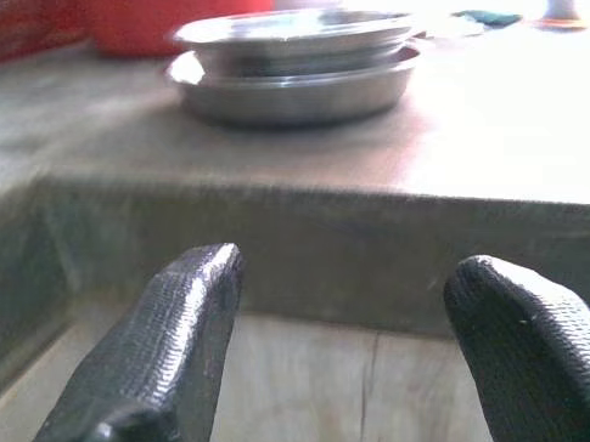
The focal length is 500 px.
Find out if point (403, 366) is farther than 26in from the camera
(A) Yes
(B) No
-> (B) No
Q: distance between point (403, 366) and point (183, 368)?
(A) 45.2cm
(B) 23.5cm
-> (B) 23.5cm
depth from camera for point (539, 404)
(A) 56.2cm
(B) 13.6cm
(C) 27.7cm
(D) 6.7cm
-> (D) 6.7cm
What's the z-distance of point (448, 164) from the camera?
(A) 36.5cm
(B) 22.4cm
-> (B) 22.4cm
